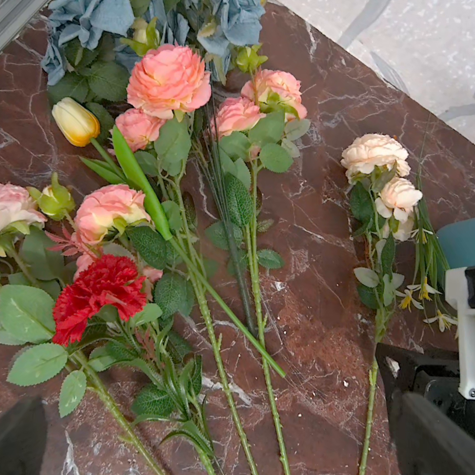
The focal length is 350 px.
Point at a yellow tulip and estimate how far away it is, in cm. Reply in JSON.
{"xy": [75, 120], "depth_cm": 32.9}
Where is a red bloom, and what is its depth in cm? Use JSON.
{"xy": [110, 283], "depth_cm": 25.0}
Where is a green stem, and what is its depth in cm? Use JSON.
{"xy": [79, 357], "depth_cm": 27.6}
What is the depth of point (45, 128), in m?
0.36
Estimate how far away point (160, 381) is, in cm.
29.1
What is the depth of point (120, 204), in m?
0.29
